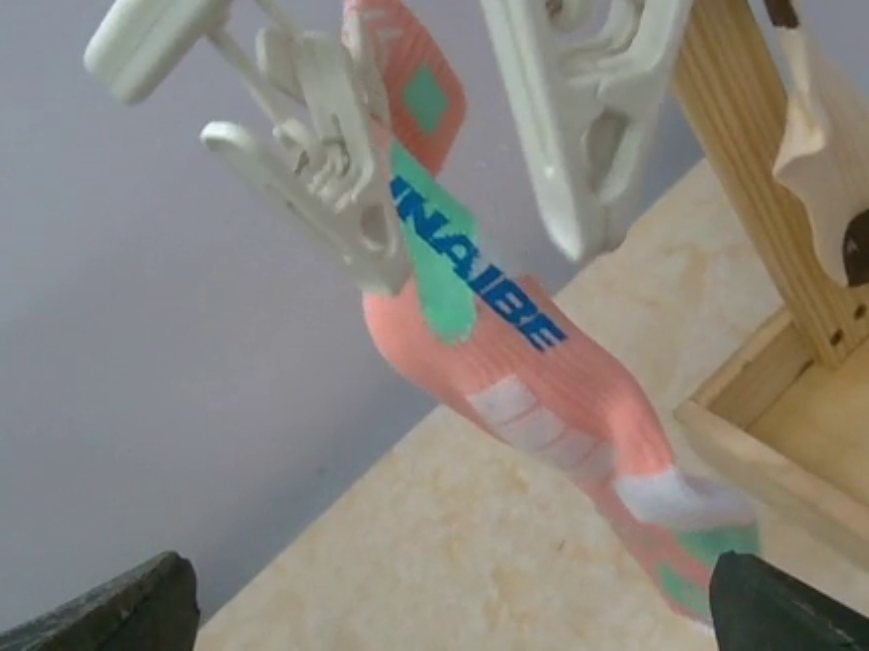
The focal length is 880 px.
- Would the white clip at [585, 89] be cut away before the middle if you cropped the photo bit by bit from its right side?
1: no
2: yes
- 2: yes
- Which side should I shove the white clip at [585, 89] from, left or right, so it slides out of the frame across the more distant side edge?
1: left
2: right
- 2: right
